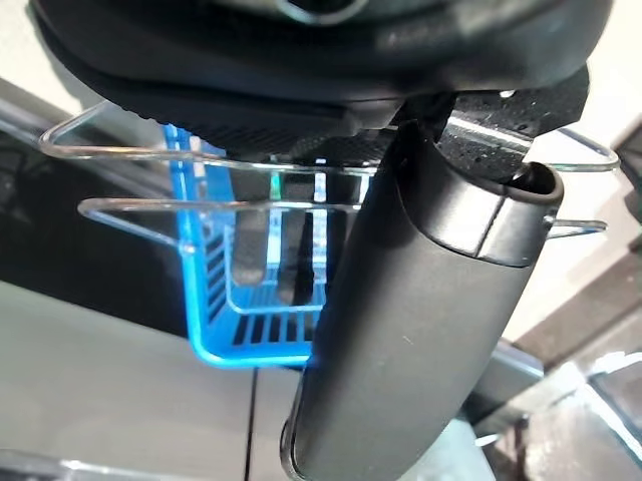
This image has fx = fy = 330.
What's the z-distance of the basket at pixel (217, 340) from the camera?
(1) 30.2 cm
(2) 14.5 cm
1
From the camera's point of view, is the spot at (241, 222) or the spot at (496, 437) farther away?
(1) the spot at (496, 437)
(2) the spot at (241, 222)
1
distance the spot at (11, 206) and the basket at pixel (217, 340)
(1) 79.4 cm
(2) 45.1 cm
2
Answer this for the image: the spot at (195, 311) closer to the camera than the spot at (11, 206)?
(1) Yes
(2) No
1
If you measured straight from the spot at (242, 357) to the spot at (507, 439) with a ruler, what would you get?
(1) 52.6 cm
(2) 112.1 cm
2
Tell me the distance between the spot at (496, 437) and the spot at (195, 311).
(1) 256.9 cm
(2) 560.5 cm
(3) 54.0 cm
(4) 117.8 cm
4
For this image, determine the depth of the spot at (507, 439).
(1) 103.3 cm
(2) 66.6 cm
1
In three-dimensional space, how far apart are the spot at (621, 305) and the spot at (241, 222)?
(1) 51.9 cm
(2) 104.6 cm
2
